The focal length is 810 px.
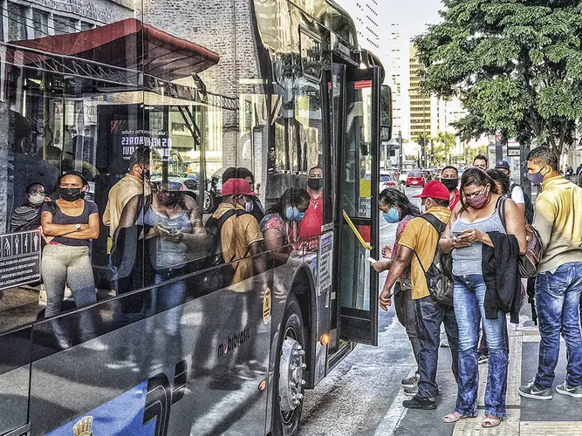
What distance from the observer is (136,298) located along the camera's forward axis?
3237 millimetres

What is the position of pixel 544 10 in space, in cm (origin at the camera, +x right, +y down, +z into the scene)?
(893, -728, 2849)

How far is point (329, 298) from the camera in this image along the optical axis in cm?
655

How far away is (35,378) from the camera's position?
8.53 ft

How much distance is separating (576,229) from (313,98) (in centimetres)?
236

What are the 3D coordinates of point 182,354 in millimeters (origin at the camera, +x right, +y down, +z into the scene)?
(-490, 618, 3667)

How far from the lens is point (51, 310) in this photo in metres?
2.70

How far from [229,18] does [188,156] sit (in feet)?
2.94

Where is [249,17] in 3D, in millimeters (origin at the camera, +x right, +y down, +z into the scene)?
(-223, -1089, 4406)

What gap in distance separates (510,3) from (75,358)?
28808 millimetres

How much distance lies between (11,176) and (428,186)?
445 cm

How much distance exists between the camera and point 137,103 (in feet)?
10.7

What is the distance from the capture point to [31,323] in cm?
258

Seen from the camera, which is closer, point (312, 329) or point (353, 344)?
point (312, 329)

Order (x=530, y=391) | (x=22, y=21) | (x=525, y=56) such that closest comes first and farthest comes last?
1. (x=22, y=21)
2. (x=530, y=391)
3. (x=525, y=56)

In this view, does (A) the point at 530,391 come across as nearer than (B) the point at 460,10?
Yes

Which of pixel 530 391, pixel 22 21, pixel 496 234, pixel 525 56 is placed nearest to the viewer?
pixel 22 21

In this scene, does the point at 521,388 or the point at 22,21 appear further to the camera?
the point at 521,388

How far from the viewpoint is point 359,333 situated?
7041 millimetres

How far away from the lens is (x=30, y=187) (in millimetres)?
2673

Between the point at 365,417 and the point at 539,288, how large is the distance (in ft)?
5.70

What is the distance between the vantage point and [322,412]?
6.59m

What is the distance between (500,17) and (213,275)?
27.7 m
